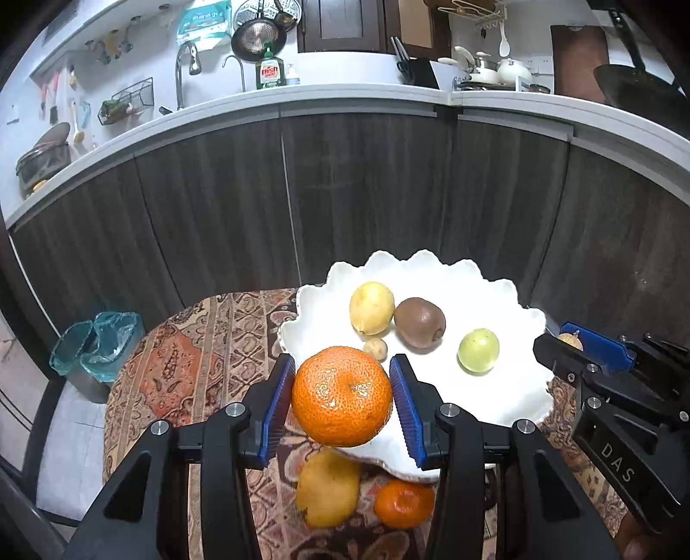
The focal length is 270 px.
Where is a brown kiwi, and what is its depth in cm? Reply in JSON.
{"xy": [420, 322], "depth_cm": 27.0}
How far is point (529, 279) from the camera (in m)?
0.43
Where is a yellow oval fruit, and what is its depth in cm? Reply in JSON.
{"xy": [372, 304], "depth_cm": 29.1}
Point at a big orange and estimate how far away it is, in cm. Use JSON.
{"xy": [341, 390], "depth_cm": 9.7}
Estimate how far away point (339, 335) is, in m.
0.30
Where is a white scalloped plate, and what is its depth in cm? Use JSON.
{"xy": [511, 393], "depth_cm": 21.8}
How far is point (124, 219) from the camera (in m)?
0.54
